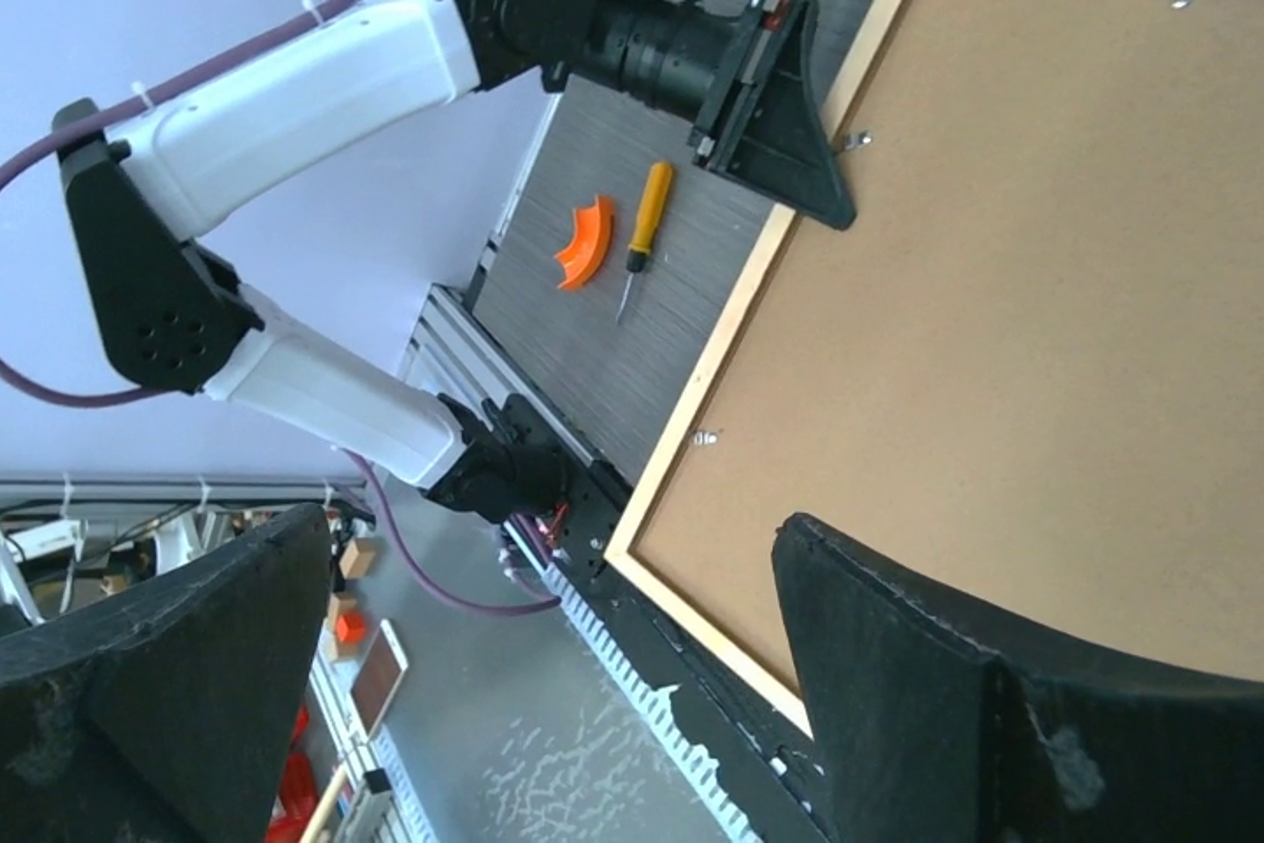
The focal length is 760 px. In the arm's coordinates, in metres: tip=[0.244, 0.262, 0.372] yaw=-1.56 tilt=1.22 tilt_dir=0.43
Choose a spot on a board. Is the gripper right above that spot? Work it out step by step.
Board: at (1001, 381)
Spot straight below the gripper: (1072, 538)
Offset right in the image ≈ -0.023 m
Offset up in the image ≈ 0.083 m
Image right, in the arm's axes = (cos(yaw), sin(yaw)) = (cos(-1.56), sin(-1.56)) = (0.011, -1.000)
Image up, in the arm's axes = (-sin(yaw), cos(yaw)) = (1.000, 0.011)
Move = offset right × image right + offset up × image up = -0.023 × (0.011, -1.000) + 0.083 × (1.000, 0.011) = (0.083, 0.024) m
New position = tip + move = (0.244, 0.262) + (0.083, 0.024) = (0.327, 0.286) m
Distance to move = √(0.083² + 0.024²) = 0.086 m
Lined up (within 0.02 m)? 0.086 ≥ 0.02, so no
